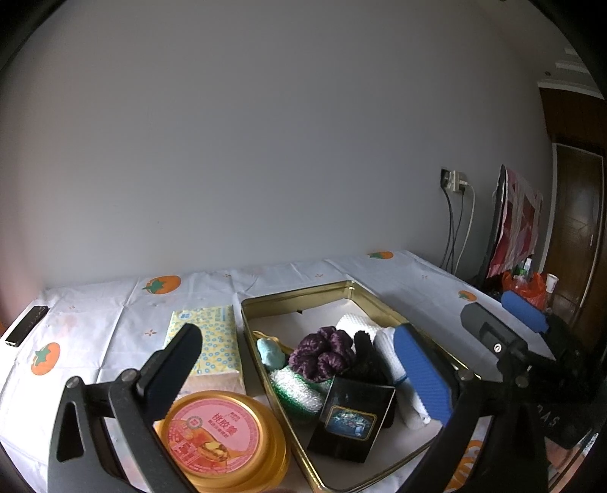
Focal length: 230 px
<question>dist the small black box located at x=350, y=417 to the yellow dotted tissue pack located at x=212, y=341? Use a full sentence.</question>
<answer>The straight-line distance between the small black box located at x=350, y=417 and the yellow dotted tissue pack located at x=212, y=341 is 16.8 cm.</answer>
<question>Next, the distance between the green-and-white scrubber located at x=293, y=387 and the purple scrunchie located at x=322, y=352. Use a full sentence.</question>
<answer>A straight line from the green-and-white scrubber located at x=293, y=387 to the purple scrunchie located at x=322, y=352 would be 4.2 cm long.</answer>
<question>Of the purple scrunchie located at x=322, y=352 and the pink lid located at x=214, y=430, which sits deeper in the scene? Use a full sentence.</question>
<answer>Checking the purple scrunchie located at x=322, y=352 against the pink lid located at x=214, y=430, the farther from the camera turns out to be the purple scrunchie.</answer>
